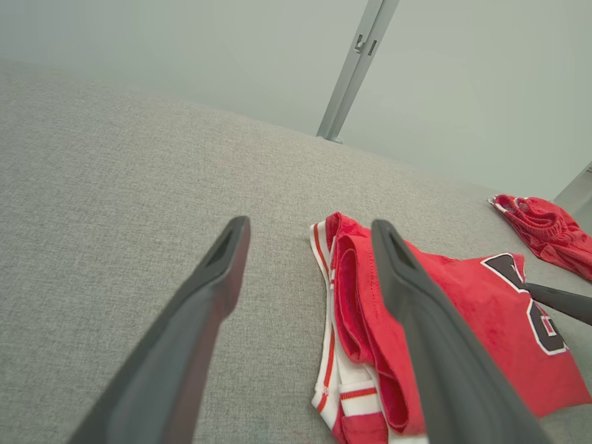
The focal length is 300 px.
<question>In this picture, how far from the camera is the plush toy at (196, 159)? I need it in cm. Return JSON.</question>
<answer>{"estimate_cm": null}</answer>
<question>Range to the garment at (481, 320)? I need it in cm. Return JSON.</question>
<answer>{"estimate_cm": 21.1}</answer>
